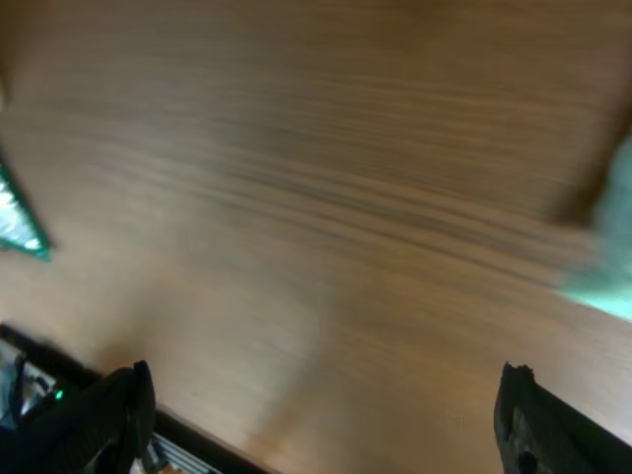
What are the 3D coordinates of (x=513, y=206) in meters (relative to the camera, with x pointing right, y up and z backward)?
(0.072, 0.011, -0.159)

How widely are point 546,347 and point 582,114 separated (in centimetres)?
10.0

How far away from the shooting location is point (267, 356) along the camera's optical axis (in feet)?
1.003

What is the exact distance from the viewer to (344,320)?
242 millimetres

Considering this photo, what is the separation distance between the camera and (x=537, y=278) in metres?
0.170

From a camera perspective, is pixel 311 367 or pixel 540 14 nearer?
pixel 540 14

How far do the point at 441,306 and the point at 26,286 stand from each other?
0.490 metres

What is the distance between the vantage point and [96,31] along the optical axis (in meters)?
0.219

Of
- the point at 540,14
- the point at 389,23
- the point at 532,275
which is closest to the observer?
the point at 540,14

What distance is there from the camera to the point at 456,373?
0.221 meters

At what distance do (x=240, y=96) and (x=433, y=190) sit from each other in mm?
95

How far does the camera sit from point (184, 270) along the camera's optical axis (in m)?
0.300

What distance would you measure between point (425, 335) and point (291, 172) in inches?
4.05

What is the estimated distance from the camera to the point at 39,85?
0.888 feet

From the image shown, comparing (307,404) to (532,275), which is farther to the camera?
(307,404)

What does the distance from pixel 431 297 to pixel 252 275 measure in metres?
0.110

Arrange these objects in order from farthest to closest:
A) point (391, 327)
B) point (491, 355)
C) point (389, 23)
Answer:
point (391, 327)
point (491, 355)
point (389, 23)

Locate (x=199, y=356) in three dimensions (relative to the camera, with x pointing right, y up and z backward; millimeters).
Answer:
(-96, -99, -363)

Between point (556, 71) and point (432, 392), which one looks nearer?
point (556, 71)

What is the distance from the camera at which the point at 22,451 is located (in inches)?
2.39

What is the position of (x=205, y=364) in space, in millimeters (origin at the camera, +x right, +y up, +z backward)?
(-93, -107, -366)

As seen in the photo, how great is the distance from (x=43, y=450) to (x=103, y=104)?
229 mm

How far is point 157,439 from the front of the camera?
0.490 m
